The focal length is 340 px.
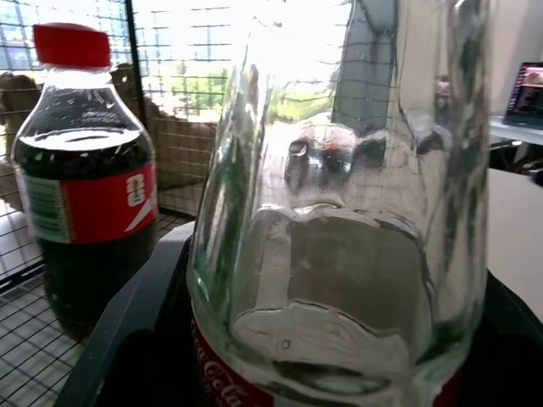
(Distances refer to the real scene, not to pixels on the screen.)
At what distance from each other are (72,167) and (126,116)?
3.8cm

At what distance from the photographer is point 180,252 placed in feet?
0.239

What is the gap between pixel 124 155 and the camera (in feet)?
0.496

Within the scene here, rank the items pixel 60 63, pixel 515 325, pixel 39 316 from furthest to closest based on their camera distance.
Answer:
1. pixel 39 316
2. pixel 60 63
3. pixel 515 325

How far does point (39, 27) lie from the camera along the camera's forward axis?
0.450 ft

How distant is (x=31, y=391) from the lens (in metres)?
0.156

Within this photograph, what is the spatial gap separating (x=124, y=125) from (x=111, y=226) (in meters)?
0.048

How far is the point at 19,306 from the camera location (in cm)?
20.4

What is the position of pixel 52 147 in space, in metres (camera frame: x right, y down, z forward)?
(-0.094, -0.024, 0.142)

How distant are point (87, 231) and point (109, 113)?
56 mm

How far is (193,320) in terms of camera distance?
64 mm

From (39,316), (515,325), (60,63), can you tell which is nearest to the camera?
(515,325)

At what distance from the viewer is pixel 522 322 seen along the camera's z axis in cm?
6.4

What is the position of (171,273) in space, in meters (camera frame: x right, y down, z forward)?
(-0.020, 0.014, 0.067)

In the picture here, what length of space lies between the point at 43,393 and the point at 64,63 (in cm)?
15.1

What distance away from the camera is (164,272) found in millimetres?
68

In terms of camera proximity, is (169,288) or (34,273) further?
(34,273)

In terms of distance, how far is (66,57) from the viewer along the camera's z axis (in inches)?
5.56

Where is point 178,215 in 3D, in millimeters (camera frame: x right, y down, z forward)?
(-93, 12, 333)

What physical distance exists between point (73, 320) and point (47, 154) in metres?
0.085

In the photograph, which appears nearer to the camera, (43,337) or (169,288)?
(169,288)

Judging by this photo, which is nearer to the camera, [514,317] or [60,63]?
[514,317]
